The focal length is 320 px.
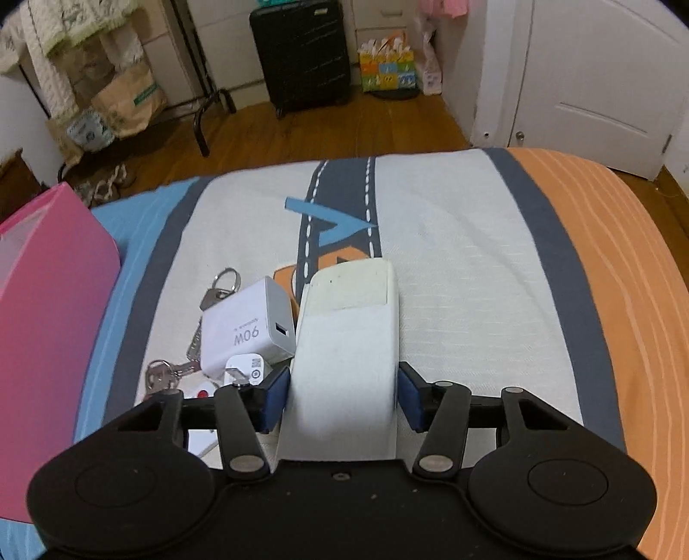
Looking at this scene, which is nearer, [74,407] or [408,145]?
[74,407]

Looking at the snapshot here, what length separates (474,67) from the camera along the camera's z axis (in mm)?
804

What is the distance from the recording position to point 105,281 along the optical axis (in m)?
0.252

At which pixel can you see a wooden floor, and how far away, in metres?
[336,133], 1.121 metres

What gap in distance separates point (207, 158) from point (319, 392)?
1317 mm

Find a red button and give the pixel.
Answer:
[203,392]

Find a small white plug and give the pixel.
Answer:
(247, 372)

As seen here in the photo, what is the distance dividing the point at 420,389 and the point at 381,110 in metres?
1.383

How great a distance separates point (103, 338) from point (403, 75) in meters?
1.522

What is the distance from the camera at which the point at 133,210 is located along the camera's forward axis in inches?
13.26

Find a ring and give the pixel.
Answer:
[238,281]

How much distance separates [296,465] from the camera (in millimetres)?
58

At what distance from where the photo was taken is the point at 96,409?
19.8 cm

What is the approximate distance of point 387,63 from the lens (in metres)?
1.144

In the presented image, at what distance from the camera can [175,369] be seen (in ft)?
0.690

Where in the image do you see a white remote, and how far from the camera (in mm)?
[348,335], 145 mm

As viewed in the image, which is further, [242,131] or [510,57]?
[242,131]

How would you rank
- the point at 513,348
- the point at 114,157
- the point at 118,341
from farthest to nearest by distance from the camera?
the point at 114,157 → the point at 118,341 → the point at 513,348

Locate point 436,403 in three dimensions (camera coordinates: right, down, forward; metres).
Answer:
(0.030, 0.033, 0.095)

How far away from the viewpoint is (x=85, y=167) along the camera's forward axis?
1.292 m

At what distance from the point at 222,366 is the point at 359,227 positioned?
0.484ft

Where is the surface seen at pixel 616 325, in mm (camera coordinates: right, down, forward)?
(201, 18, 169)
